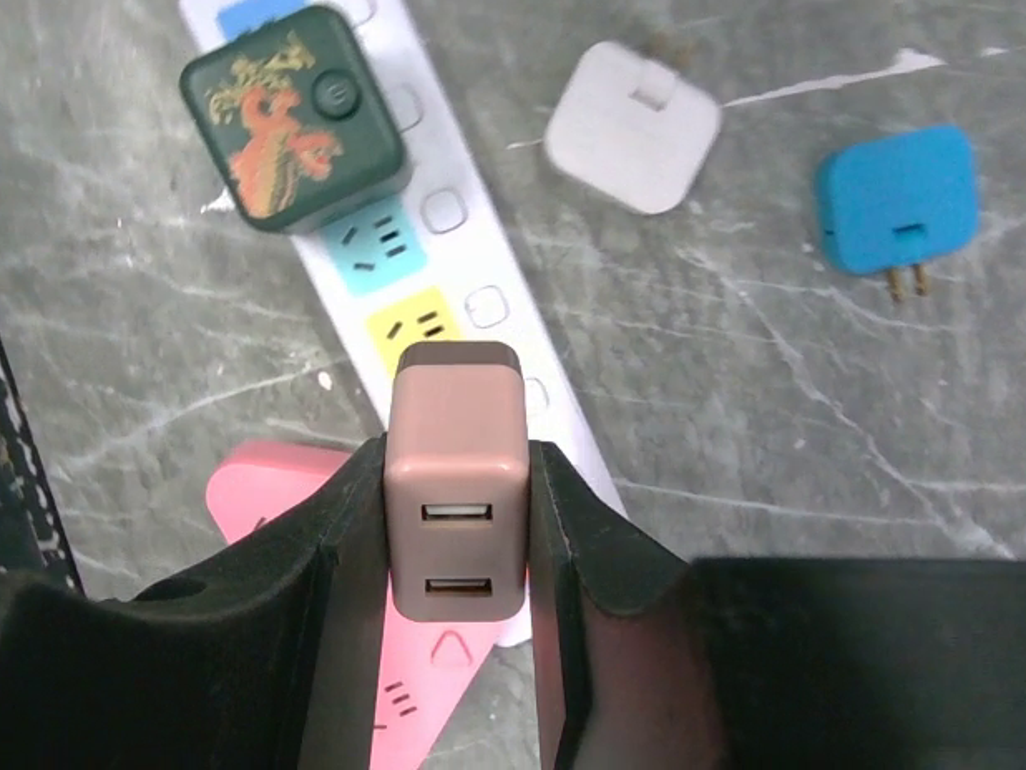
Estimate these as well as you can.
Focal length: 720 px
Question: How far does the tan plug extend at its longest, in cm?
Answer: 5.6 centimeters

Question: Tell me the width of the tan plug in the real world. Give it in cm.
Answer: 2.5 centimeters

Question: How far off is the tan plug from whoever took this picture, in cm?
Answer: 12.6 centimeters

